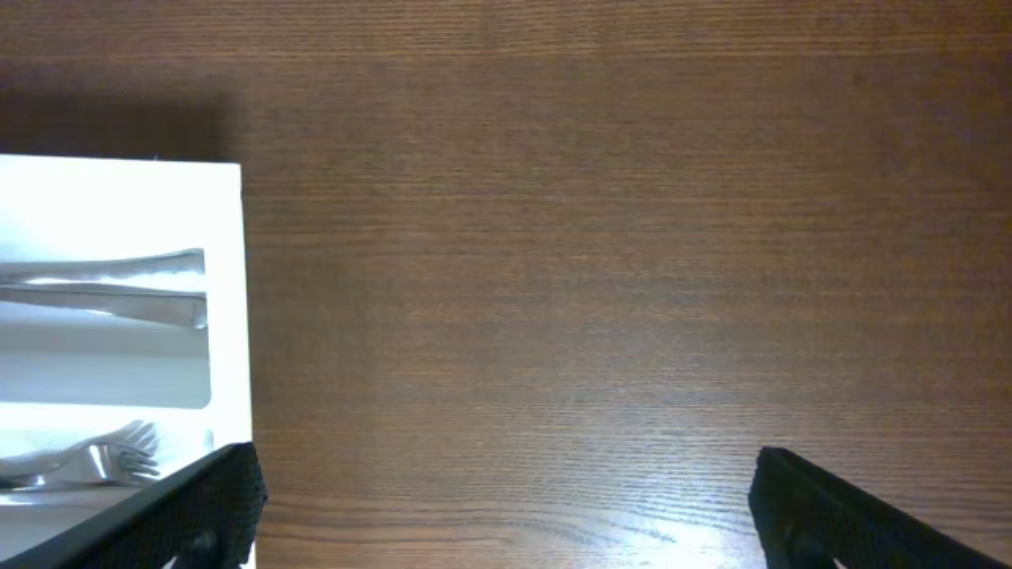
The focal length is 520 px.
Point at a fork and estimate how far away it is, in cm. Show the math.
Pixel: (103, 463)
Opposite edges: (78, 448), (80, 488)
Size in pixels = sqrt((80 - 78)^2 + (488 - 448)^2) = 40 px
Physical size: about 2.4 cm
Depth = focal length * physical size / size in pixels = 520 * 2.4 / 40 = 31.2 cm
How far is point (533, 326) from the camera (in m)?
0.29
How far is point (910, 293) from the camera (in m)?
0.29
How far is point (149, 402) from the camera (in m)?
0.28
